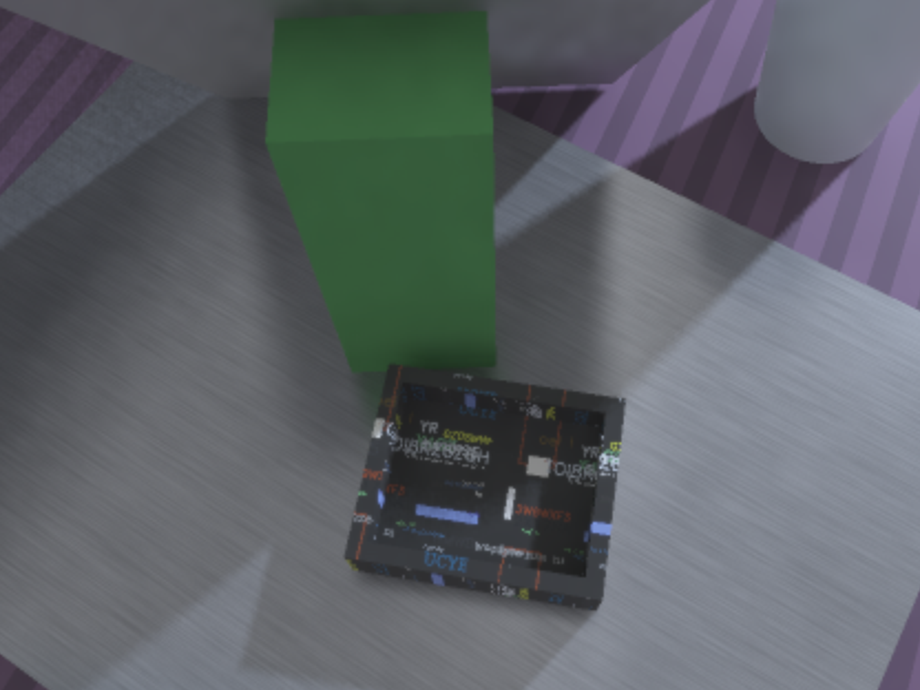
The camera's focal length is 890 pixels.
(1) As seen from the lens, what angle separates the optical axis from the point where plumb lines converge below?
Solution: 26 deg
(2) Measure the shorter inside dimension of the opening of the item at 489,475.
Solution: 55 mm
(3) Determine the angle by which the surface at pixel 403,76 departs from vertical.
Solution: 90 deg
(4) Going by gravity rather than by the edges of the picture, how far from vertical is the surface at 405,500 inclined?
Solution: 90 deg
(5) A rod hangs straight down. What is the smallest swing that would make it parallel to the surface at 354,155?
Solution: 0 deg
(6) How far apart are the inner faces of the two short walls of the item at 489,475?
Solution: 68 mm
